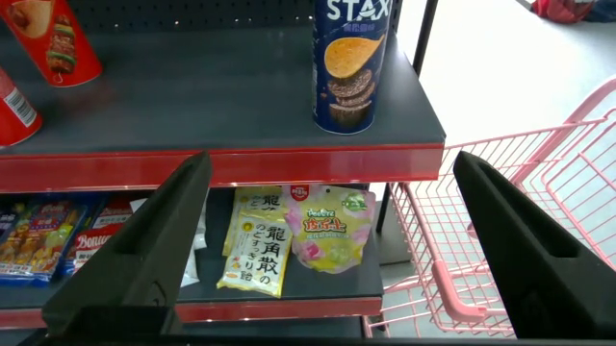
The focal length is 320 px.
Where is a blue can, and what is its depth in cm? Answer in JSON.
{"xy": [351, 20], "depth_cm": 23.7}
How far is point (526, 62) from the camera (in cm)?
230.4
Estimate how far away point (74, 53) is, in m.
0.394
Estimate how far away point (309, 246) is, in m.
0.626
